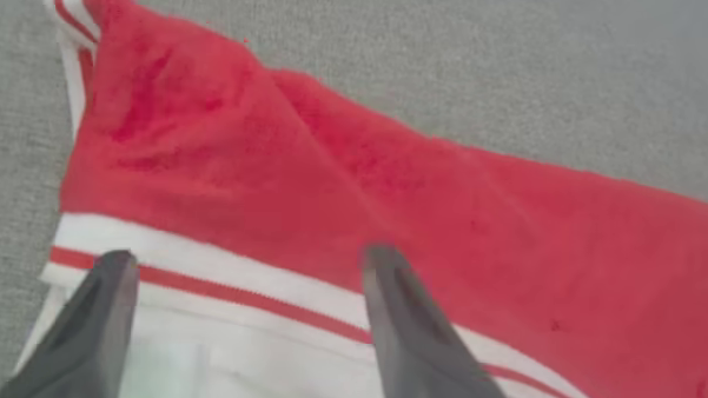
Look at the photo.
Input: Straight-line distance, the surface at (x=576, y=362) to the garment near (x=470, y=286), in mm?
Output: around 39 mm
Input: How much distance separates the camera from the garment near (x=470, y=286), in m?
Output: around 0.183 m
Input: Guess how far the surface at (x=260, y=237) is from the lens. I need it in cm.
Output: around 15.4 cm
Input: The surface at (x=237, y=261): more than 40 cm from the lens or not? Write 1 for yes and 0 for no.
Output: 0
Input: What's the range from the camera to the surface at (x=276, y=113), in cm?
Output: around 15.8 cm
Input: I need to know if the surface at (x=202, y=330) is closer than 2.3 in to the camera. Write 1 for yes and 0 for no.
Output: 0
